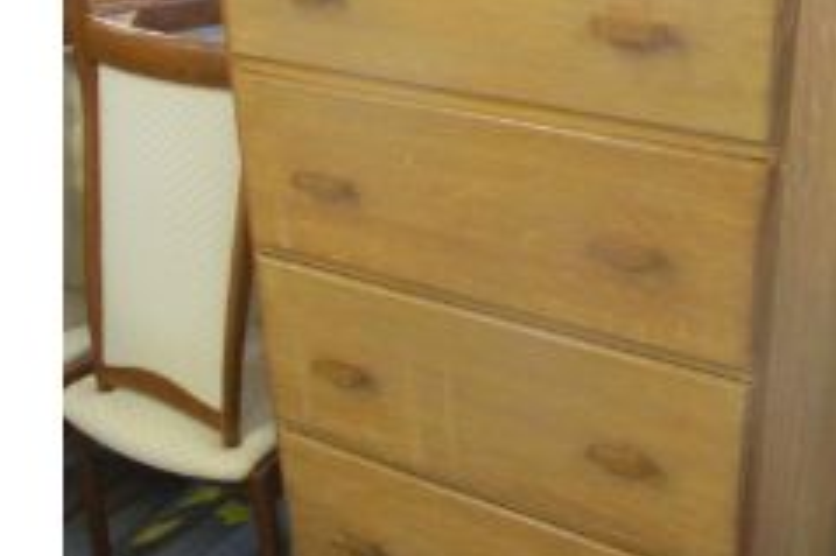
> Can u tell how long the second drawer at 508,211 is
I need it in m. Leave out the unit.
0.52
> length the third drawer at 512,414 please
I need it in m. Leave out the unit.
0.53
> Would you say the chair with upholstered back at 169,281 or the third drawer at 512,414 is farther from the camera?
chair with upholstered back
